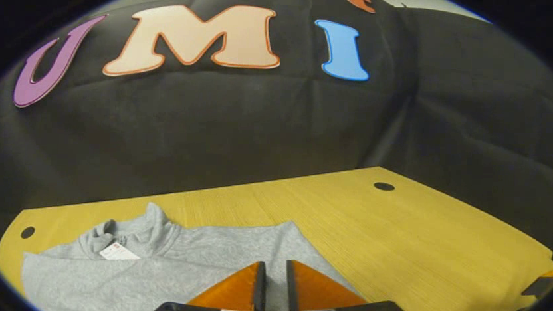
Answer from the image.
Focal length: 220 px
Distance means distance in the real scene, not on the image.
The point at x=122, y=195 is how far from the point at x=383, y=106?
Close to 69.2 cm.
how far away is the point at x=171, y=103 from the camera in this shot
I'd estimate 38.0 cm.
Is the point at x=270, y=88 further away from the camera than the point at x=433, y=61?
no
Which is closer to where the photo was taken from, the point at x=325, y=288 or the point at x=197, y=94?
The point at x=325, y=288, by the look of it.
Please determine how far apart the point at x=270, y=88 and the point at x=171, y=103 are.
Straight line: 20.3 cm.
